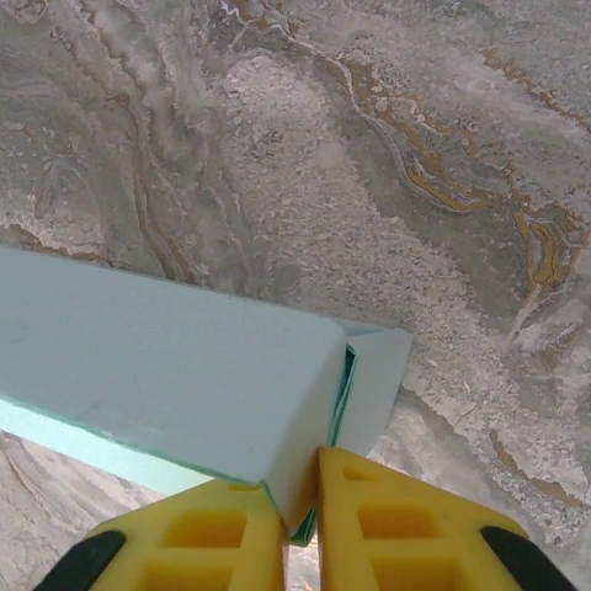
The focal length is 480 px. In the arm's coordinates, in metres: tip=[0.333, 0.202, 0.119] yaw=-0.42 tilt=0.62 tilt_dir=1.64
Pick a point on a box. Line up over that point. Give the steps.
Box: at (123, 357)
Spot straight below the gripper: (302, 478)
Error right in the image ≈ -0.034 m
Error up in the image ≈ 0.024 m
Image right, in the arm's axes = (cos(yaw), sin(yaw)) = (cos(-0.42), sin(-0.42)) = (0.913, -0.408)
Image up, in the arm's axes = (-sin(yaw), cos(yaw)) = (0.408, 0.913)
Move = error right · image right + error up · image up = -0.034 · (0.913, -0.408) + 0.024 · (0.408, 0.913) = (-0.021, 0.036) m
Goal = tip + move = (0.333, 0.202) + (-0.021, 0.036) = (0.312, 0.238) m
Distance to move = √((-0.021)² + 0.036²) = 0.042 m
Lined up before moving (within 0.02 m)? 0.042 ≥ 0.02, so no
